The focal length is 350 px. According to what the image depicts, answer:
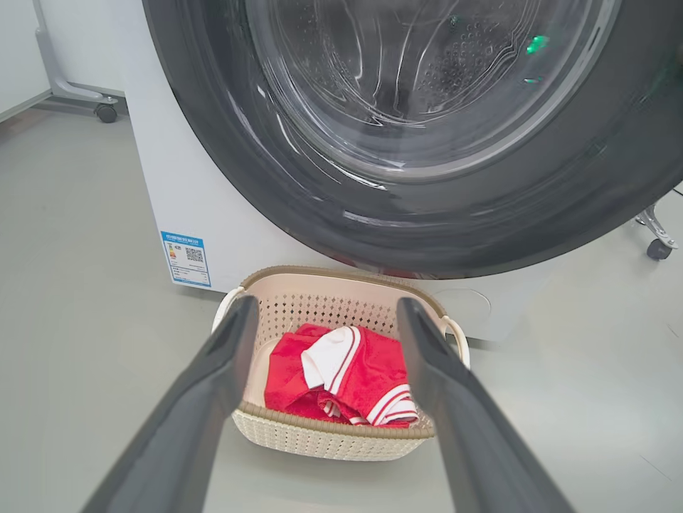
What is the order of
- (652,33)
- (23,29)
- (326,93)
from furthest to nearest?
1. (23,29)
2. (326,93)
3. (652,33)

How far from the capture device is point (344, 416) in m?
0.39

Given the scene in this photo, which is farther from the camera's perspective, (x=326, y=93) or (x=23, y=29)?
(x=23, y=29)

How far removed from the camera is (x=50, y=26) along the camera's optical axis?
82.4 cm

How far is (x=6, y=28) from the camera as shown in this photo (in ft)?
2.43

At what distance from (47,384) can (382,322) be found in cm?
41.1

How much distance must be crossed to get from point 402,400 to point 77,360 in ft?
1.29

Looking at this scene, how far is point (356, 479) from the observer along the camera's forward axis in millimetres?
422

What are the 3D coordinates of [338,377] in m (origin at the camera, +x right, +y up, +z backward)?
(-0.003, -0.141, -0.398)

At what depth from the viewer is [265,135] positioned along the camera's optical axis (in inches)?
15.16

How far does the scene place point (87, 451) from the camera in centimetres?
33.7

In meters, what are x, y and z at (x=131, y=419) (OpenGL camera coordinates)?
(-0.239, -0.186, -0.377)

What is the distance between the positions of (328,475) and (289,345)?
0.17 meters

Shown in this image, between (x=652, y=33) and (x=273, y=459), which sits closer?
(x=652, y=33)

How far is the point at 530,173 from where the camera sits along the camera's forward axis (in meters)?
0.36

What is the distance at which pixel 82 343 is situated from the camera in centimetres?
42.2

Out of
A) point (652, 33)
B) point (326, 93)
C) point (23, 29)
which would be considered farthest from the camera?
point (23, 29)

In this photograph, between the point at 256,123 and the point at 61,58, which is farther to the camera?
the point at 61,58

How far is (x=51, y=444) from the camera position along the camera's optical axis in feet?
1.08

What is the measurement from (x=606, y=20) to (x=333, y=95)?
252mm

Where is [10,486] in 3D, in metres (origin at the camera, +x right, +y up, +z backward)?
(-0.312, -0.215, -0.292)

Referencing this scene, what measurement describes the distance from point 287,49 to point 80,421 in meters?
0.45

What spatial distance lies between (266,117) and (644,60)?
1.143ft
